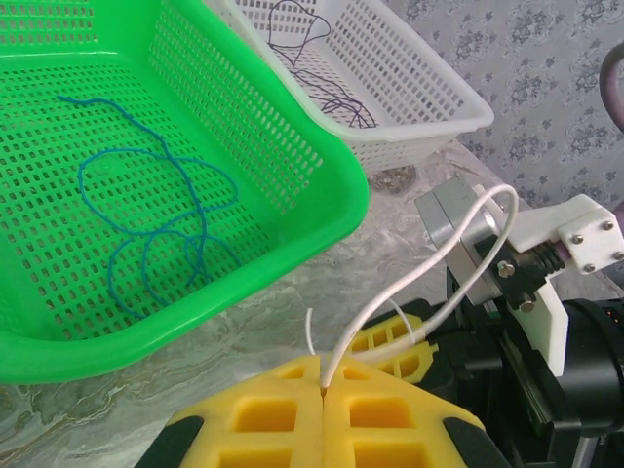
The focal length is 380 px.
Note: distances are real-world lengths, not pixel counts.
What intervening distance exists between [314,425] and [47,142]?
1.166 feet

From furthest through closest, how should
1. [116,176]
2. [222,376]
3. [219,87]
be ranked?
1. [219,87]
2. [116,176]
3. [222,376]

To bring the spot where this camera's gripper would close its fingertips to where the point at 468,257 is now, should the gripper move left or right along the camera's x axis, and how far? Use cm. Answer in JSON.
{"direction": "right", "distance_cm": 5.4}

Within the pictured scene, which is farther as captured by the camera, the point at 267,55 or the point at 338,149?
the point at 267,55

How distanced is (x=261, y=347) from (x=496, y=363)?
17.5 cm

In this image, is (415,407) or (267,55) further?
(267,55)

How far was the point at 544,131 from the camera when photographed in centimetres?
57.9

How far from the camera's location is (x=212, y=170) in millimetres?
364

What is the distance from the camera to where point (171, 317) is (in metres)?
0.176

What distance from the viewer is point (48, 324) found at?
23.6 centimetres

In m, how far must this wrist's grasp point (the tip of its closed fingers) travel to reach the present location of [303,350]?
0.210

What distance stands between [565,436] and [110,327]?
9.94 inches

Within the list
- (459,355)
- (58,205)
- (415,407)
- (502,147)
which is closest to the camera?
(415,407)

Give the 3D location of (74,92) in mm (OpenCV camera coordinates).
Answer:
(-229, -135, 358)

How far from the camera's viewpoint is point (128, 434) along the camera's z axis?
0.223m

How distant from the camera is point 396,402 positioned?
69mm

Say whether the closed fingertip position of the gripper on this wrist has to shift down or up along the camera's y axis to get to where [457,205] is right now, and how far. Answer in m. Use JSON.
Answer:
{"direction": "up", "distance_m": 0.046}

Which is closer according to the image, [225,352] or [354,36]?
[225,352]

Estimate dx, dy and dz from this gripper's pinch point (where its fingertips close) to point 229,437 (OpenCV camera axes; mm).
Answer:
(-15, -4, -35)

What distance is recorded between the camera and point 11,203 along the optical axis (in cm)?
27.3

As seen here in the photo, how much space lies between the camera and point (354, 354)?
19.4 cm

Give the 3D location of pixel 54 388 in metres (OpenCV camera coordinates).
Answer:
(-0.154, 0.090, 0.222)

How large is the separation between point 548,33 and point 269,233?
1.641 ft

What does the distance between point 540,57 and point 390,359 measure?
0.564 meters

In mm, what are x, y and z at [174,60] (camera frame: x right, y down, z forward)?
(-143, -175, 382)

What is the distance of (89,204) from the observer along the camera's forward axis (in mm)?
287

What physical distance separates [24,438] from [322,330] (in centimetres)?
19.7
